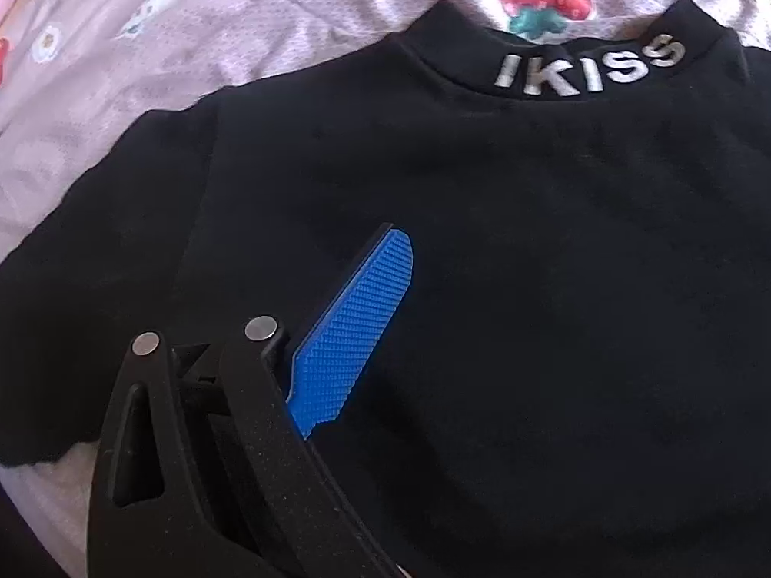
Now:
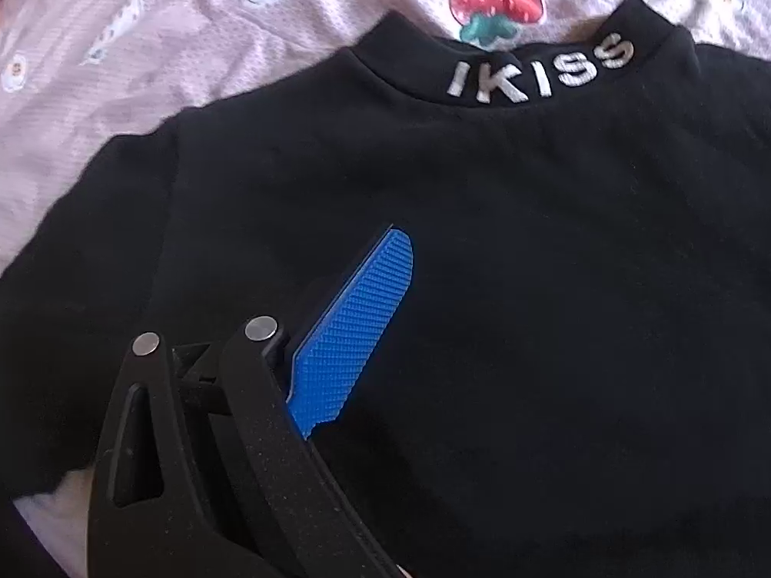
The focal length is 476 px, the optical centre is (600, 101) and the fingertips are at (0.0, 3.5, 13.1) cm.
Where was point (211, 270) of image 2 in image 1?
[246, 248]
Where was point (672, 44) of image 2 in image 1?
[722, 47]
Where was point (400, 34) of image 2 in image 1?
[449, 24]
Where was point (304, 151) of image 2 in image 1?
[349, 134]
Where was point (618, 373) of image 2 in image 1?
[656, 369]
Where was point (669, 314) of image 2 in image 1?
[708, 314]
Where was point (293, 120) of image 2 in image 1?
[337, 103]
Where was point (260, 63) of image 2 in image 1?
[302, 45]
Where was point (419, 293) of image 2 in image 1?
[464, 281]
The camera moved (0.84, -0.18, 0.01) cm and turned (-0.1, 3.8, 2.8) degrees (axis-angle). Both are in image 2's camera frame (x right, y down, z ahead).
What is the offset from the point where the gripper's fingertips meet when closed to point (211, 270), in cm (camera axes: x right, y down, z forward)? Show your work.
In image 1: (246, 248)
Lens distortion: too large to triangulate
Estimated depth: about 13.9 cm
Right of the camera: about -16.3 cm
Down from the camera: about 7.1 cm
From the fingertips = (right, down, depth) - fingertips = (-16.3, 7.1, 13.9) - (0.0, 3.5, 13.1) = (-16.3, 3.6, 0.8) cm
If I closed now, would that point be between the fingertips? no
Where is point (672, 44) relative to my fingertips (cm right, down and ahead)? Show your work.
In image 1: (722, 47)
Lens distortion: too large to triangulate
Estimated depth: about 24.0 cm
Right of the camera = (x - centre x) * depth / focal length = (672 - 600) * 24.0 / 476 = 3.6 cm
Down from the camera = (y - centre y) * depth / focal length = (44 - 101) * 24.0 / 476 = -2.9 cm
From the fingertips = (right, down, depth) - fingertips = (3.6, -2.9, 24.0) - (0.0, 3.5, 13.1) = (3.6, -6.4, 10.9) cm
If I closed now, would that point be between the fingertips? no
